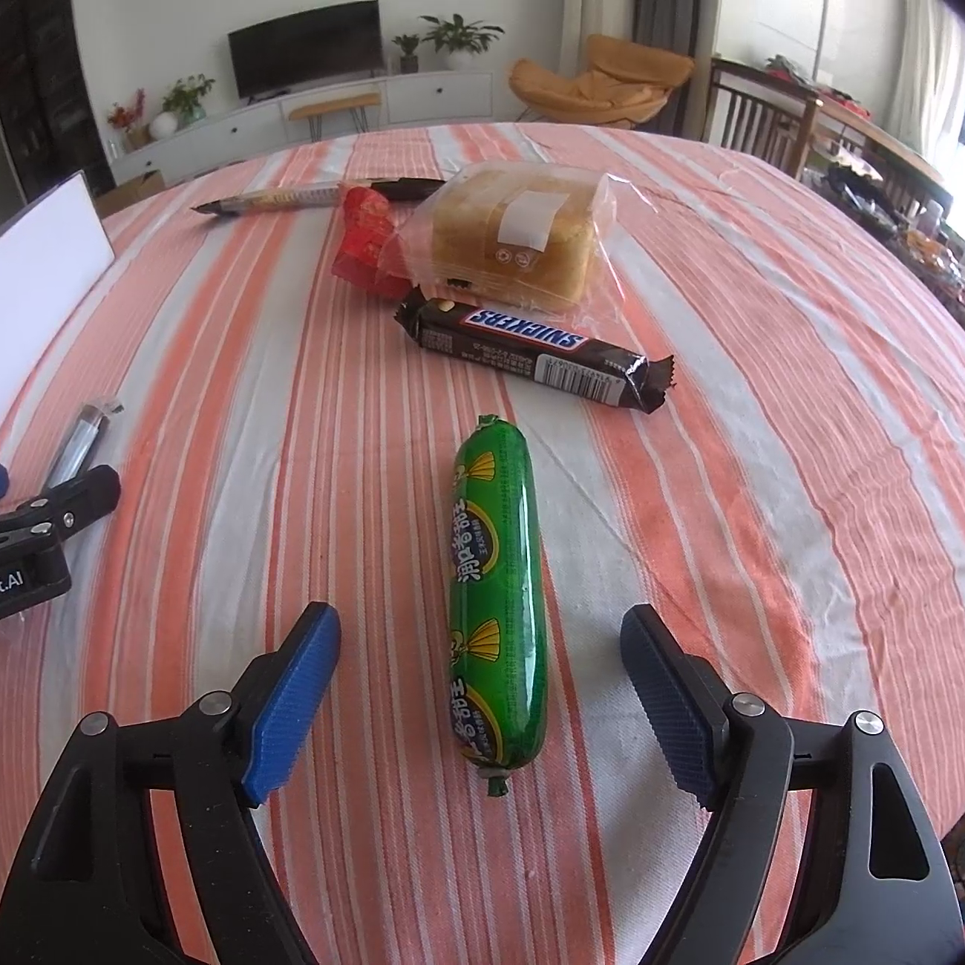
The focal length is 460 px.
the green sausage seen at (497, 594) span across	23 millimeters.
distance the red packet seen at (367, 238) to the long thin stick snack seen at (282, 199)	158 millimeters.
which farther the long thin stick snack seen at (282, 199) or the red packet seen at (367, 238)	The long thin stick snack.
